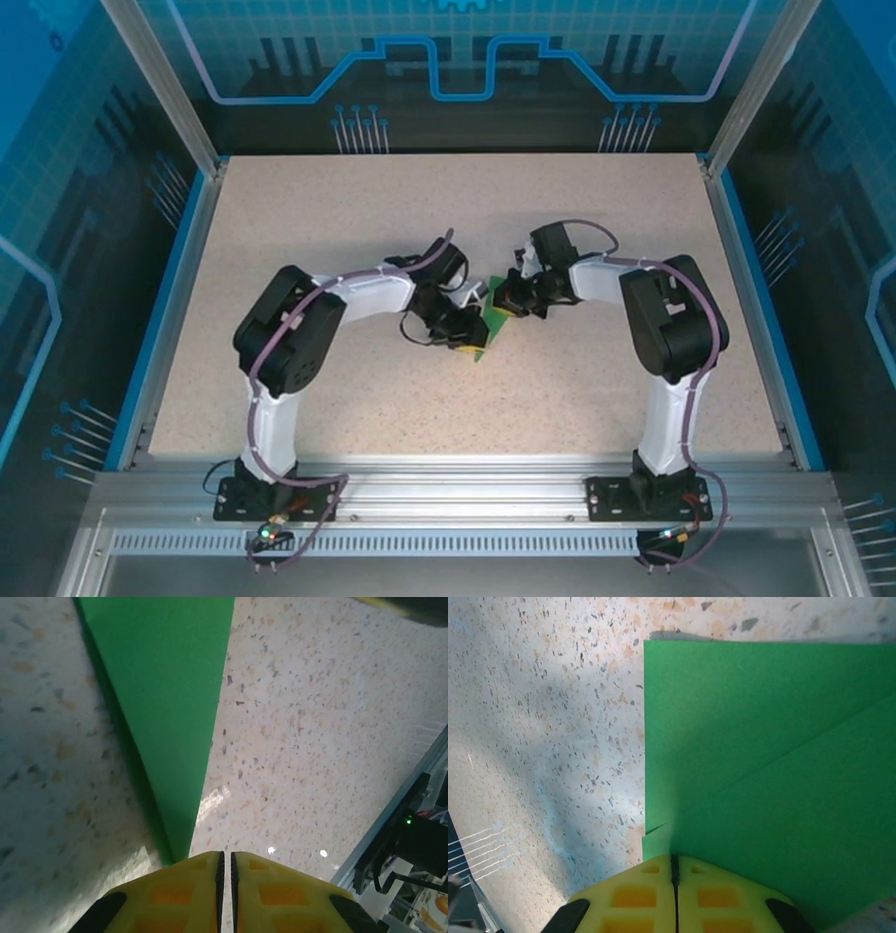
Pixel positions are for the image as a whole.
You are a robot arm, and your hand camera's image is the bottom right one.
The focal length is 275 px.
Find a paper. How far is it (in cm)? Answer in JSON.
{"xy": [763, 751], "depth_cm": 6.0}
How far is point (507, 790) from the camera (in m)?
0.214
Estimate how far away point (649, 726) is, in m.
0.081
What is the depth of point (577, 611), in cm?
9.3
